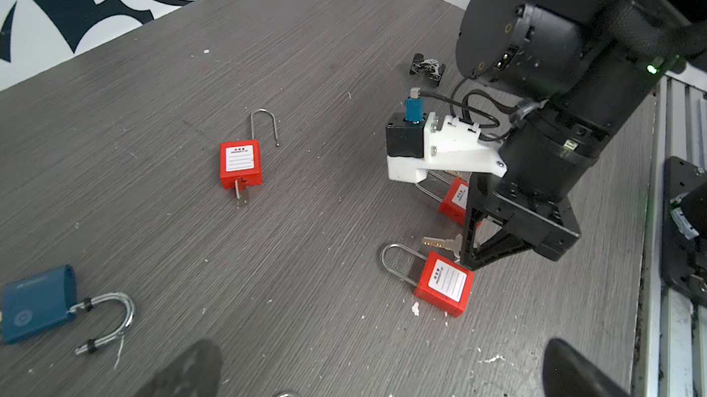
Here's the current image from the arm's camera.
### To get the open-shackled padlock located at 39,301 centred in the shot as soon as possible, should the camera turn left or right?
Left

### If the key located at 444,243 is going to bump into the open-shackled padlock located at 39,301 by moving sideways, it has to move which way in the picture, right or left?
Left

